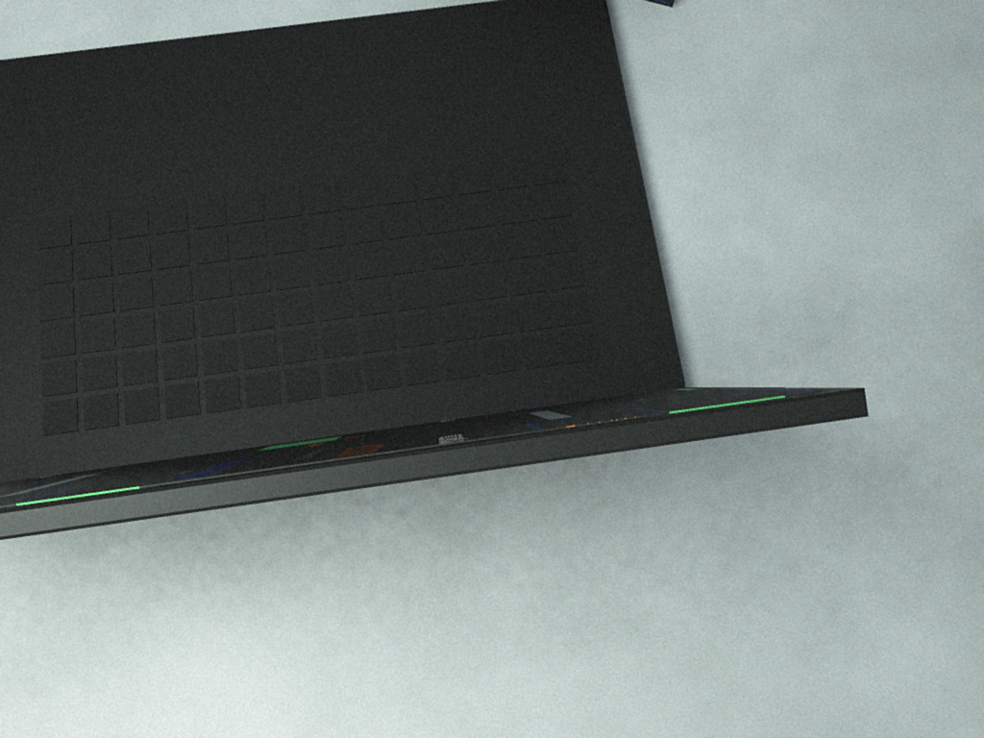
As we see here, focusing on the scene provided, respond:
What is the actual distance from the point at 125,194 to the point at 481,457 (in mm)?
321

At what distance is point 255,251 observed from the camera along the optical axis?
20.15 inches

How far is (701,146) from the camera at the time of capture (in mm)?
545

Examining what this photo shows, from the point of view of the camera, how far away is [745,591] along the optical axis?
48.0cm

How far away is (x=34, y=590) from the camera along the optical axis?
0.477 meters

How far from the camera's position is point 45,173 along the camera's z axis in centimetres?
52.4

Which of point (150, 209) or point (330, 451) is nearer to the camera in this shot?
point (330, 451)

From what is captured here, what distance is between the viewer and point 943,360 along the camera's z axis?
513mm

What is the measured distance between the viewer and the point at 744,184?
1.769ft

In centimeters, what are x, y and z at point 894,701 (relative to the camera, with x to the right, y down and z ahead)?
(18.1, 15.0, 46.7)

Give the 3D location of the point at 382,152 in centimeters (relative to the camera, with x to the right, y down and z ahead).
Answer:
(-5.6, -11.0, 52.9)

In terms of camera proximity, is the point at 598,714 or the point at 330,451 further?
the point at 598,714

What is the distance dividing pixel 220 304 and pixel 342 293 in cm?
5.9

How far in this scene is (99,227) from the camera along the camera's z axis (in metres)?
0.515

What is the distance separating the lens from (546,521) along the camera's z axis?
0.489 m

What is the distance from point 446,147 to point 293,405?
0.153 meters

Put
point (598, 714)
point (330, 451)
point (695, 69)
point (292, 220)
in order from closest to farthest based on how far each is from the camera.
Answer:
point (330, 451) → point (598, 714) → point (292, 220) → point (695, 69)

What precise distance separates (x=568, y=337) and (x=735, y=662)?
16.8cm

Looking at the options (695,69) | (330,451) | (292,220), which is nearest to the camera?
(330,451)

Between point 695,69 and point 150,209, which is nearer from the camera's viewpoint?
point 150,209

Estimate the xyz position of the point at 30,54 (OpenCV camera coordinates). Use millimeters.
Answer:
(-248, -169, 557)

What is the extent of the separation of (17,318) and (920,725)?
18.13 inches

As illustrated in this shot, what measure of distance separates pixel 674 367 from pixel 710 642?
0.421 ft
